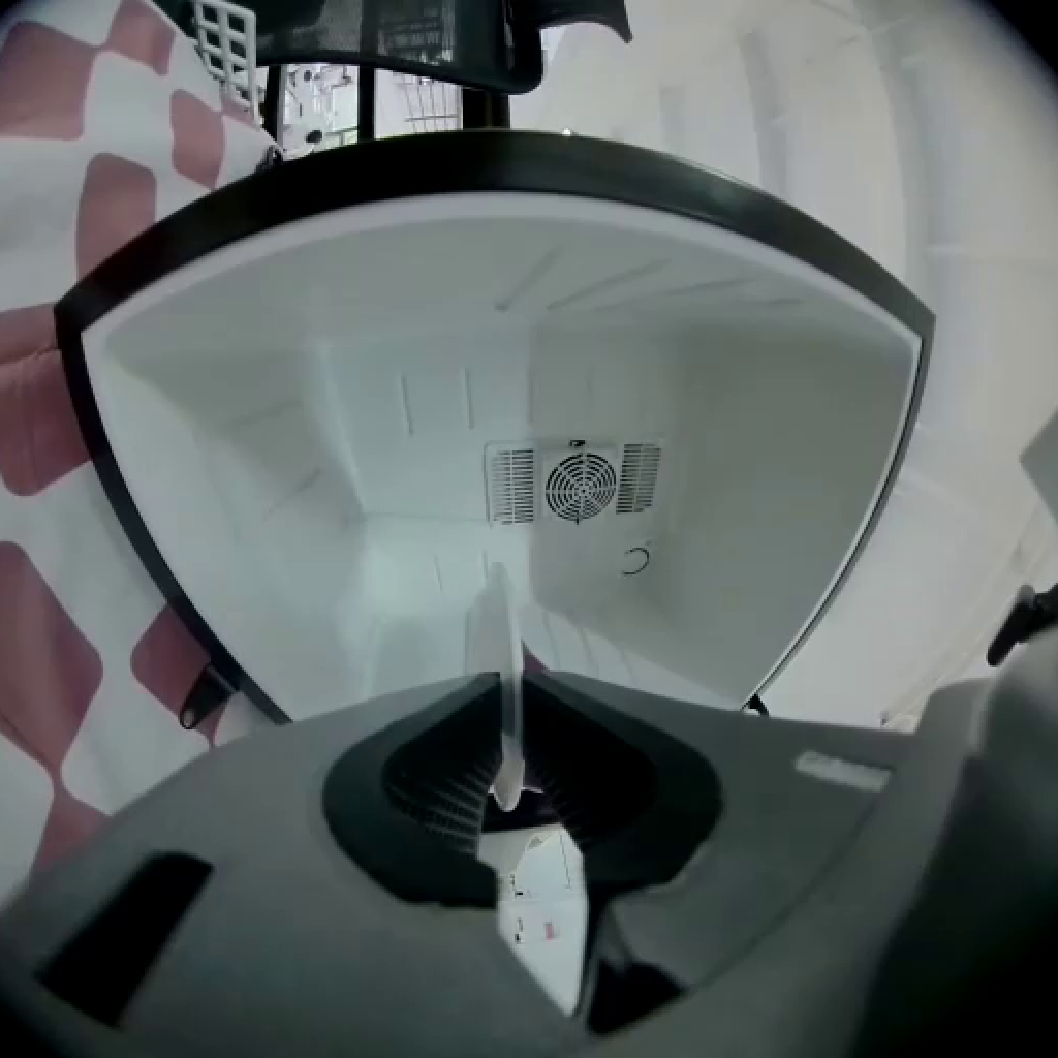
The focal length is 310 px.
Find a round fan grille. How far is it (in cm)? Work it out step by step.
Position in the image: (575, 484)
Endpoints: (554, 513), (607, 460)
Size in pixels = √((607 − 554)² + (513 − 460)²) = 75 px
True size ≈ 8.7 cm
Distance = focal length × true size ÷ size in pixels = 310 × 8.7 ÷ 75 = 36.0 cm
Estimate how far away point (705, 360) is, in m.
0.264
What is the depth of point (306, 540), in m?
0.241
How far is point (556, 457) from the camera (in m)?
0.334
